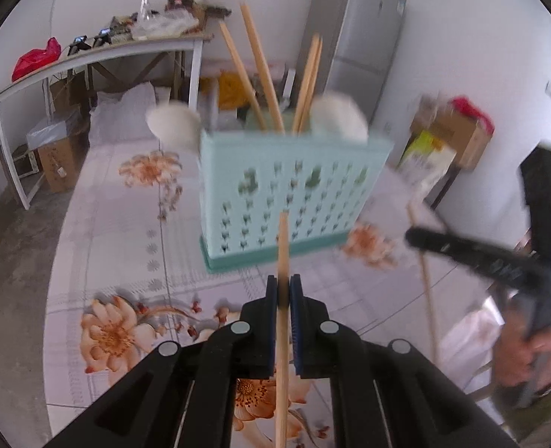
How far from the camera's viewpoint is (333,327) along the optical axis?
7.5cm

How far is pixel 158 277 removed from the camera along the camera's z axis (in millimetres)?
206

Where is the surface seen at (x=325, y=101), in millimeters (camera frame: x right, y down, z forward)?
(44, -111, 183)

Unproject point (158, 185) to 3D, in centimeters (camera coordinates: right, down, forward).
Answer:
(-17.6, -5.8, 31.1)

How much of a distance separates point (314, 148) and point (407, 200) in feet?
1.19

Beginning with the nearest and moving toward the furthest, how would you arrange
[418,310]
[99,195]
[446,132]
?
[418,310]
[99,195]
[446,132]

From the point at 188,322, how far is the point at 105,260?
0.401ft

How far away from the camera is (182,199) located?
29.9 centimetres

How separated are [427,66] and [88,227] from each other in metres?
2.06

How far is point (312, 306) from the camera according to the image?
9.2cm

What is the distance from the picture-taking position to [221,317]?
0.629ft

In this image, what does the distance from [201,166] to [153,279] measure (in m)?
0.13

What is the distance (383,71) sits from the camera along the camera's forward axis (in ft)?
4.81

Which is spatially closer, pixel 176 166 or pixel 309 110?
pixel 309 110

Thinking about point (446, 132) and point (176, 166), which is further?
point (446, 132)

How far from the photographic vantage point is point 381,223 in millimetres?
347

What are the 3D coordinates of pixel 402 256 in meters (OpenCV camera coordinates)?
(0.185, 0.046, 0.298)

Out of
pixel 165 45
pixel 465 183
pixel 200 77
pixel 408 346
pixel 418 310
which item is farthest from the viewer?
pixel 200 77

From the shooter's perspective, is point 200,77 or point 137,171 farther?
point 200,77

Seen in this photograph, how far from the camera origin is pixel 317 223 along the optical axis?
243 millimetres

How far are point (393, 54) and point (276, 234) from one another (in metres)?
2.08

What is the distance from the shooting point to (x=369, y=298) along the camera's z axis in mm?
235

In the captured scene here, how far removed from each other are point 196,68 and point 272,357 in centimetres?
94.3
